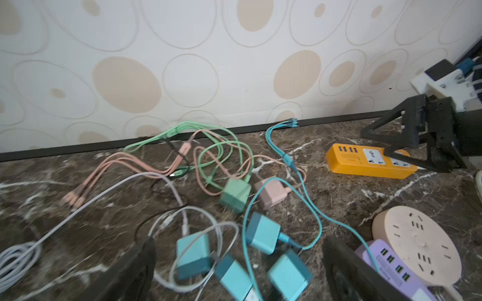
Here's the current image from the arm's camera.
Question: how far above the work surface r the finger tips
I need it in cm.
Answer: The drop is 18.3 centimeters.

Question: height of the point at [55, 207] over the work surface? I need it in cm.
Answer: Its height is 0.0 centimeters.

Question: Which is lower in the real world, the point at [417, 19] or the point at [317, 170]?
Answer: It's the point at [317, 170].

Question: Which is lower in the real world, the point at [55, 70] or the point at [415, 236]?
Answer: It's the point at [415, 236].

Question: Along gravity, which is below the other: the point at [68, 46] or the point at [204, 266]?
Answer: It's the point at [204, 266].

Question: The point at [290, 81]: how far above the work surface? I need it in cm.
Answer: Its height is 8.4 centimeters.

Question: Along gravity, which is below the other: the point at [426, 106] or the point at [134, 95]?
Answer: The point at [134, 95] is lower.

